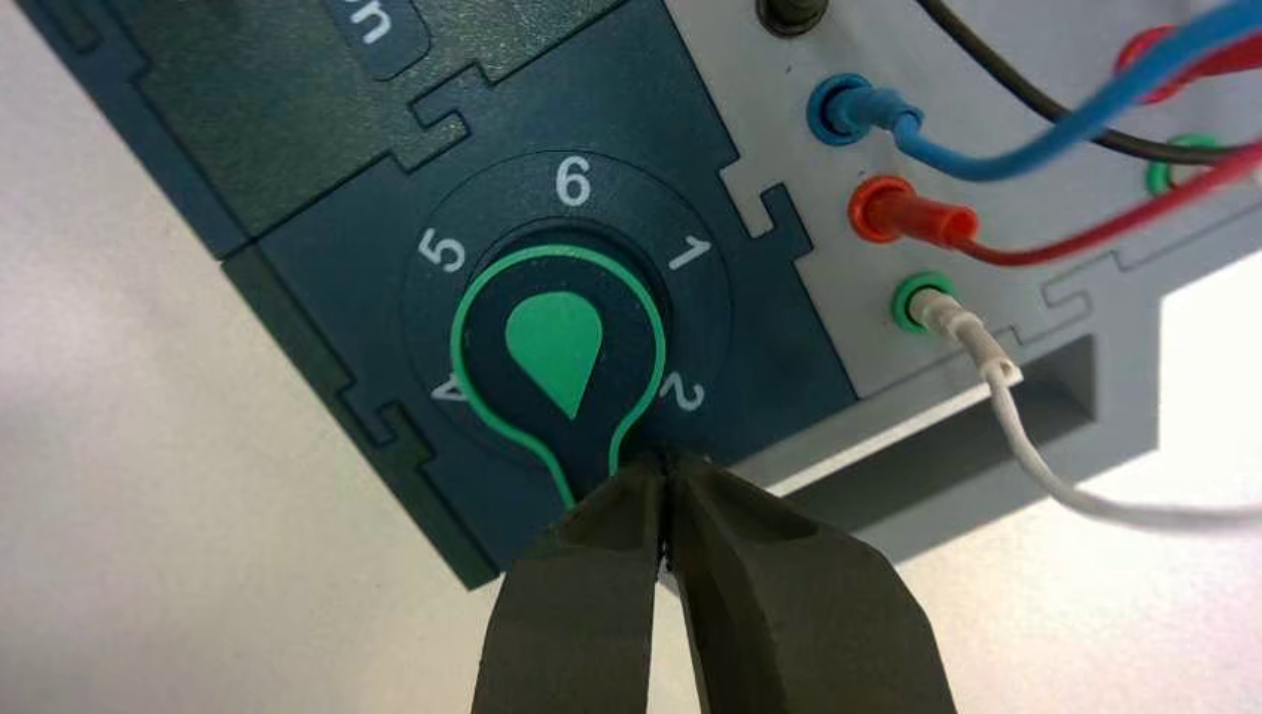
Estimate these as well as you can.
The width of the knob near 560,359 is 4 cm.
